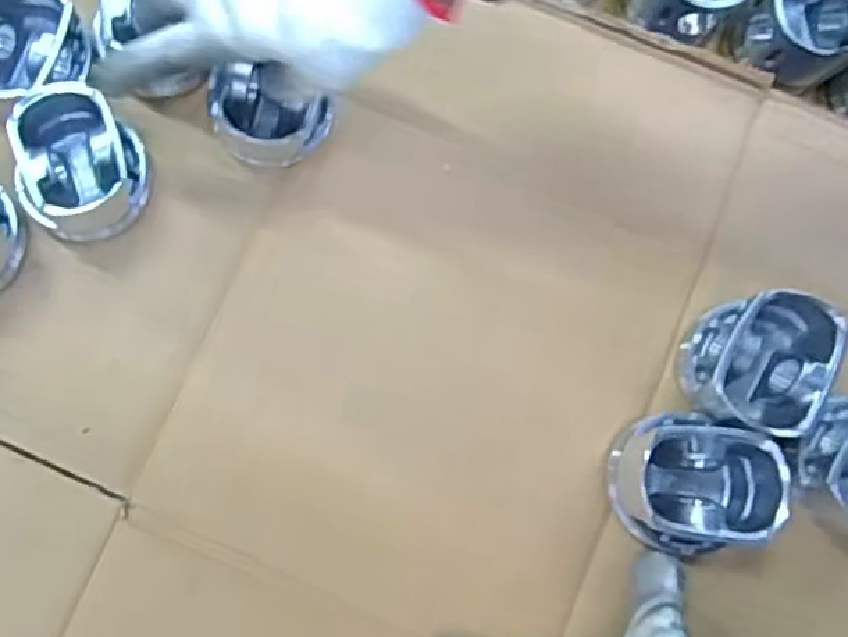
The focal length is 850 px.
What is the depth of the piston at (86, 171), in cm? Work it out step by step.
Edges: (77, 81), (77, 243)
True span ≈ 9.1 cm
Apparent span = 243 − 81 = 162 px
Depth = focal length × true span / apparent span = 850 × 9.1 / 162 = 47.7 cm
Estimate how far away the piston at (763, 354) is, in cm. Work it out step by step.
Edges: (676, 363), (842, 363)
True span ≈ 9.0 cm
Apparent span = 842 − 676 = 166 px
Depth = focal length × true span / apparent span = 850 × 9.0 / 166 = 46.1 cm
